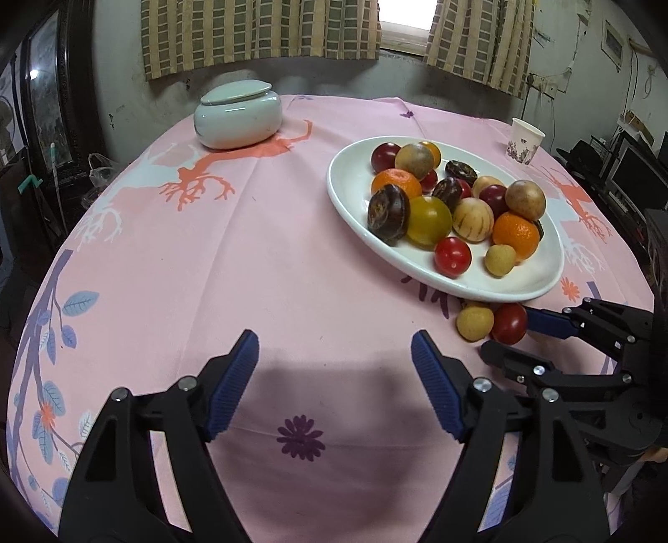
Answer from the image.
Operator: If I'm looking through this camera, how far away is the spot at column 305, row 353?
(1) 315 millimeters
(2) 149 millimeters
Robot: (2)
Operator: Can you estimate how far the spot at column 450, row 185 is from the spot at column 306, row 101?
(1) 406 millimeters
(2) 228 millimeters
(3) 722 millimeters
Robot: (1)
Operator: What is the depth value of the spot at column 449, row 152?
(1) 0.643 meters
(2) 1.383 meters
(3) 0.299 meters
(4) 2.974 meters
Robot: (3)
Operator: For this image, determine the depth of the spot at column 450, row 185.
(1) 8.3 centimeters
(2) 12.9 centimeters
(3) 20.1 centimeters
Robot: (3)
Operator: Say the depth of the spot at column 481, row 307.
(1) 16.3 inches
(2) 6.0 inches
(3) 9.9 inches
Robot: (2)
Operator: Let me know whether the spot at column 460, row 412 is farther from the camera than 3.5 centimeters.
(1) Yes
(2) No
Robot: (1)
